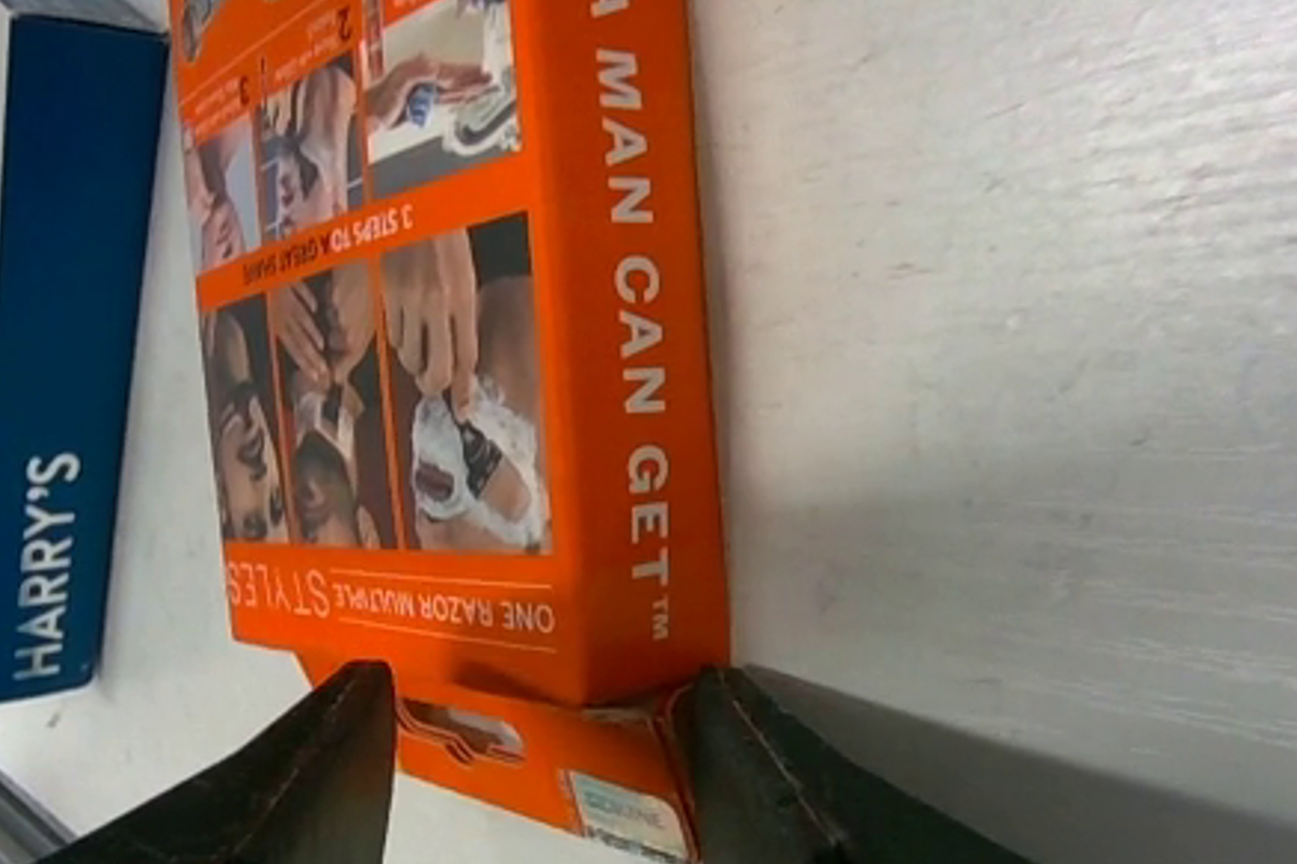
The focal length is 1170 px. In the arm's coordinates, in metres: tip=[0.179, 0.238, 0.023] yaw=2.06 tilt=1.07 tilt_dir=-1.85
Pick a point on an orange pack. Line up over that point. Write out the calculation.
Orange pack: at (428, 10)
Going straight down, the gripper lands at: (523, 674)
Error right in the image ≈ -0.017 m
Error up in the image ≈ 0.081 m
Image right, in the arm's axes = (cos(yaw), sin(yaw)) = (cos(2.06), sin(2.06)) = (-0.470, 0.883)
Image up, in the arm's axes = (-sin(yaw), cos(yaw)) = (-0.883, -0.470)
Move = error right × image right + error up × image up = -0.017 × (-0.470, 0.883) + 0.081 × (-0.883, -0.470) = (-0.064, -0.053) m
Target = tip + move = (0.179, 0.238) + (-0.064, -0.053) = (0.115, 0.185) m
Length of the move = √((-0.064)² + (-0.053)²) = 0.083 m
Already lined up (within 0.02 m)? 0.083 ≥ 0.02, so no
